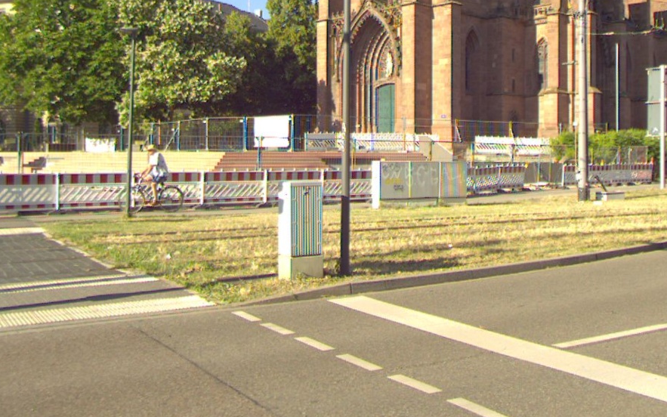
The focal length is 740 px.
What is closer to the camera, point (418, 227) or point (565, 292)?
point (565, 292)

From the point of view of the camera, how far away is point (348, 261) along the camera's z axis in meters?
11.3

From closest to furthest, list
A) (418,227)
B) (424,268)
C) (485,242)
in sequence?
(424,268) → (485,242) → (418,227)

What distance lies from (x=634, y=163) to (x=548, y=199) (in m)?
18.2

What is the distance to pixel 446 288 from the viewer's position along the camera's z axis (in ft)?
29.6

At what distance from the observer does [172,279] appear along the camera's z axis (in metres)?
9.54

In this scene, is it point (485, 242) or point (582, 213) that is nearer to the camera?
point (485, 242)

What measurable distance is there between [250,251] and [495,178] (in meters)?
21.0

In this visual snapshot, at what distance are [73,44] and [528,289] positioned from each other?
50.0m

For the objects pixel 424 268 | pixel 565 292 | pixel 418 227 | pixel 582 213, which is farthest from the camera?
pixel 582 213

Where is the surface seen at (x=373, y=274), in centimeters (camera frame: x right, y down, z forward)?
(50, 79, 940)

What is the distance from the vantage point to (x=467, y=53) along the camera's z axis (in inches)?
2228

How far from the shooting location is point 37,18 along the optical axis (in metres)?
53.3

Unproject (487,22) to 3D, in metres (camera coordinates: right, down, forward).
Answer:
(11.88, -13.77, 56.38)

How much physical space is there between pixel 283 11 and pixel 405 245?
212 feet

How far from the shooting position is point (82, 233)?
14861 millimetres

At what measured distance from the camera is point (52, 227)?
1597 centimetres

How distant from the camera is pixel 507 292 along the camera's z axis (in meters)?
8.62

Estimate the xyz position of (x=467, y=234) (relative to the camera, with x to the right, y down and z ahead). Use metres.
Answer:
(2.65, 0.49, 14.88)

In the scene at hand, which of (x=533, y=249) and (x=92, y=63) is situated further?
(x=92, y=63)

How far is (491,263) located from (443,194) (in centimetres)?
1332

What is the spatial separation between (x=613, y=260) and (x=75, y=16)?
2240 inches

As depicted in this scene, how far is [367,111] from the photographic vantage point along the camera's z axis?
190 feet
